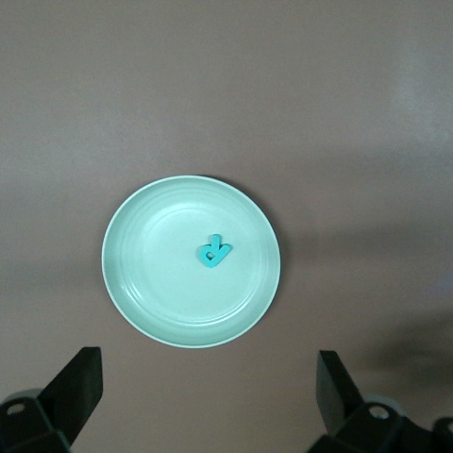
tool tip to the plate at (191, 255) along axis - 26.3 cm.
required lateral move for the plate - Left.
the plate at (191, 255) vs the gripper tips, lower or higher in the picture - Higher.
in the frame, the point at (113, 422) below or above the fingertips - Below.
